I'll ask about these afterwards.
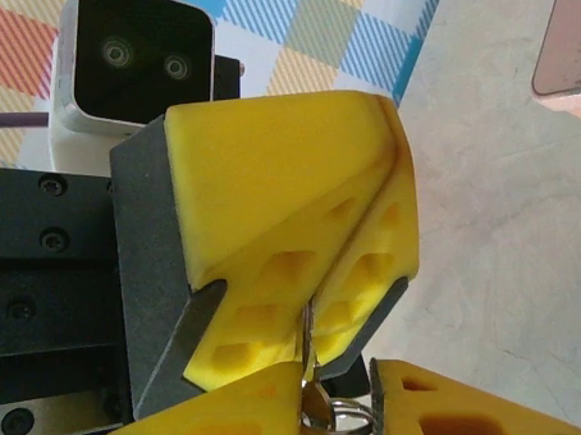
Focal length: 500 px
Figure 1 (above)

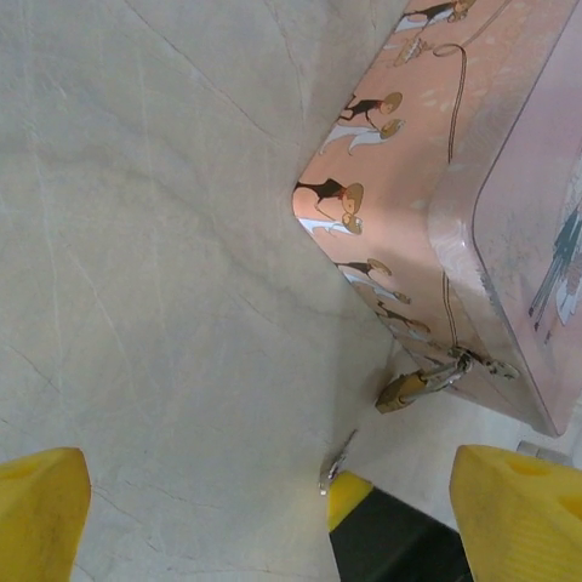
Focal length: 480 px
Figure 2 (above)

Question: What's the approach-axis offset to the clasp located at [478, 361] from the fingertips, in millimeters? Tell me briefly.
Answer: Approximately 141 mm.

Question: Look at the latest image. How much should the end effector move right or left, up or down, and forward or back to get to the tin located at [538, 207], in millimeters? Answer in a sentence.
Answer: That's 115 mm right, 17 mm up and 126 mm forward.

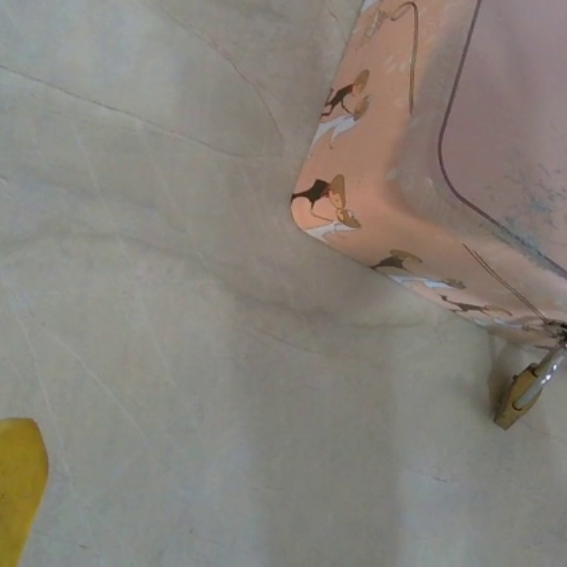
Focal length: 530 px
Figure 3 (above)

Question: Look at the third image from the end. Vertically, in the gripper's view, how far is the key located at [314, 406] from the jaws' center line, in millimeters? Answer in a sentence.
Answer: I'd say 3 mm down.

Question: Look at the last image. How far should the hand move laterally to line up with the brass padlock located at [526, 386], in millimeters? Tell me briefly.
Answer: Something like 109 mm right.

